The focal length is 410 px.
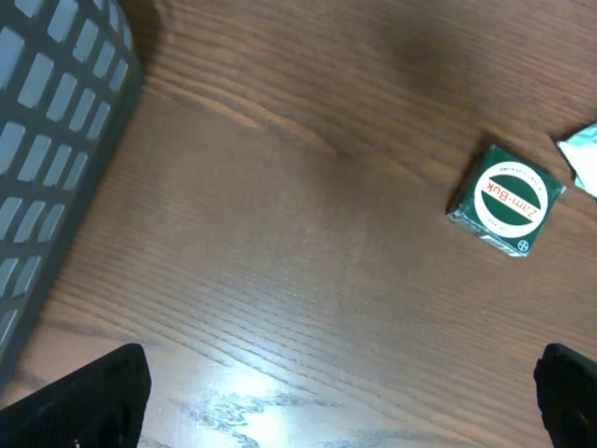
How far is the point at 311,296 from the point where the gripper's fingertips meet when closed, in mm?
217

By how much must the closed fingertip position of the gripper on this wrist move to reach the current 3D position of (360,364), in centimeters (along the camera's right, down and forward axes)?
(3.9, 7.3, 21.0)

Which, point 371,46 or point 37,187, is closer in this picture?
point 37,187

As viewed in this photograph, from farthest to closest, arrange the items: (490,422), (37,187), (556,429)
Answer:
(490,422) → (37,187) → (556,429)

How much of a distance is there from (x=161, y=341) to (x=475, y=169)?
0.885 ft

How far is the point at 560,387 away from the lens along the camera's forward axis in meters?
0.080

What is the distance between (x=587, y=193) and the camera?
0.305 m

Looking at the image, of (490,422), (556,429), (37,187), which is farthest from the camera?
(490,422)

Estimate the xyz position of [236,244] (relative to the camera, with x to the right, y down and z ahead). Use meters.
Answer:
(-0.046, 0.016, 0.317)

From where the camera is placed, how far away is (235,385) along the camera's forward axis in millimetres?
309

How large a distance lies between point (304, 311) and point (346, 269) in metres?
0.046

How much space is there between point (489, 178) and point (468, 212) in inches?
1.16

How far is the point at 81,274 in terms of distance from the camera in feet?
1.054

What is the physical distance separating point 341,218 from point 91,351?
8.37 inches

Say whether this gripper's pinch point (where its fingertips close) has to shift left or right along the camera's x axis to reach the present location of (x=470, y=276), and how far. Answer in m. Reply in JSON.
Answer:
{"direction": "right", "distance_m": 0.127}

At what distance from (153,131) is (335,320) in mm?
204

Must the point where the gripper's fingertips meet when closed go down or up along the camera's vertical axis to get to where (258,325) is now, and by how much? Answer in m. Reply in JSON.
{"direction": "down", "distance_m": 0.043}

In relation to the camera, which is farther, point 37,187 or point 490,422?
point 490,422

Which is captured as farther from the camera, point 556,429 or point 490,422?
point 490,422

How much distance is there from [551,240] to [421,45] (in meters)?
0.191

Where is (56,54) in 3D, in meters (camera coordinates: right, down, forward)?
(-0.121, -0.085, 0.214)

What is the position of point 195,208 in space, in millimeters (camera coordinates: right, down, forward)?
(-78, -12, 321)

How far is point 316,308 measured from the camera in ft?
1.017

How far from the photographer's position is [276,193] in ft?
1.044

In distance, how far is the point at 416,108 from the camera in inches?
12.52

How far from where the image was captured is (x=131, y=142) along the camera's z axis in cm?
32.7

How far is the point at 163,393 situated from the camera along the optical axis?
311 millimetres
